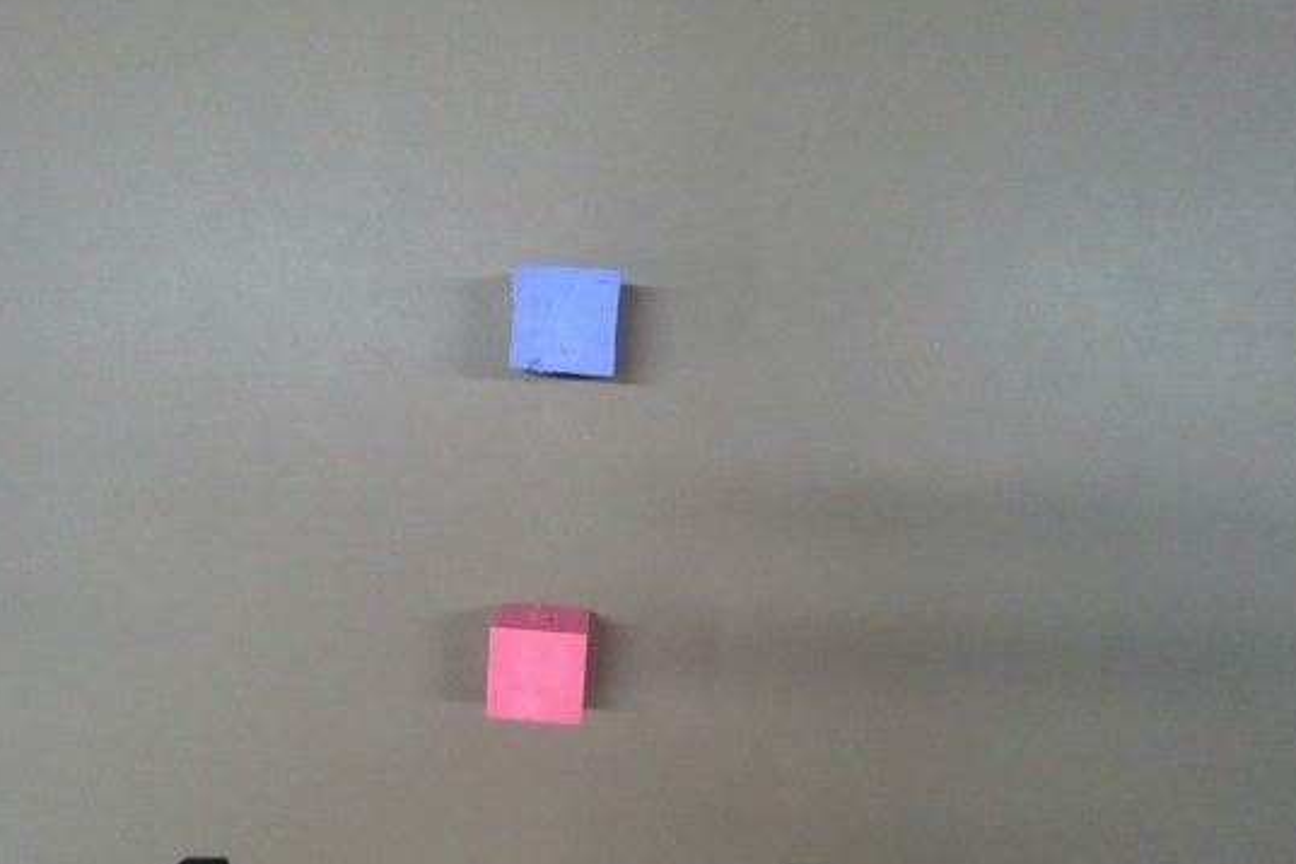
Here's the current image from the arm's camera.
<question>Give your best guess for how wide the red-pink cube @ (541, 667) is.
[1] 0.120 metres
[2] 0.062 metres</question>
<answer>[2] 0.062 metres</answer>
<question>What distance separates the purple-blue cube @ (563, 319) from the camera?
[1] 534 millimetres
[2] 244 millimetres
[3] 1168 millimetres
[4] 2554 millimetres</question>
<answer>[1] 534 millimetres</answer>
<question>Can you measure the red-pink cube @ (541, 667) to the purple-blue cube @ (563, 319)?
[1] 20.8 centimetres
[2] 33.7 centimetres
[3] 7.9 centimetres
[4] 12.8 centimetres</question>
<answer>[1] 20.8 centimetres</answer>
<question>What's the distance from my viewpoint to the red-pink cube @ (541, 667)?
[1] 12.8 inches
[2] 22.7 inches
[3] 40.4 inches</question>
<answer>[2] 22.7 inches</answer>
